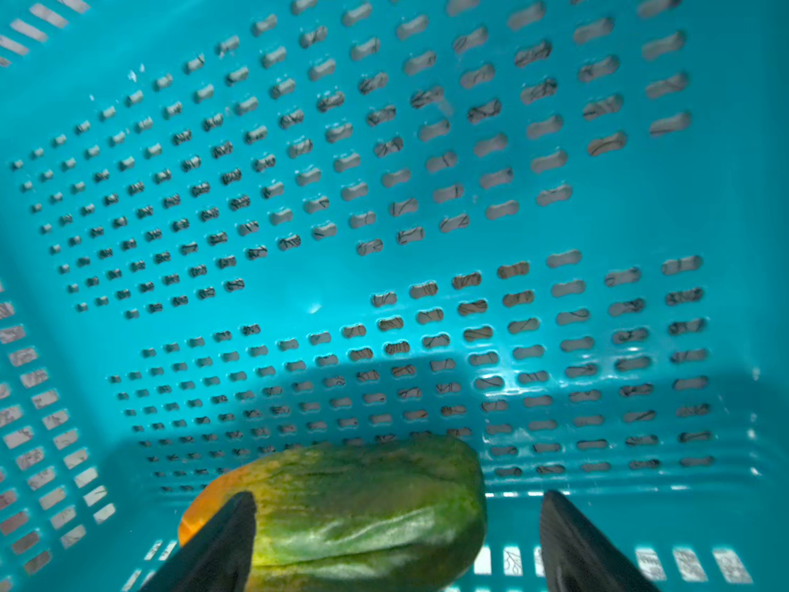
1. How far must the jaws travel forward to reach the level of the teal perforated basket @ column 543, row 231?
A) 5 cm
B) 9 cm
A
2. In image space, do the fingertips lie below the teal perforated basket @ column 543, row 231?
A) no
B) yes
B
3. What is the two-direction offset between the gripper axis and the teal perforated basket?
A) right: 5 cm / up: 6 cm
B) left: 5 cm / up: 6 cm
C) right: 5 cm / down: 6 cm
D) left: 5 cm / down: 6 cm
A
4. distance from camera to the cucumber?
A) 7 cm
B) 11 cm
B
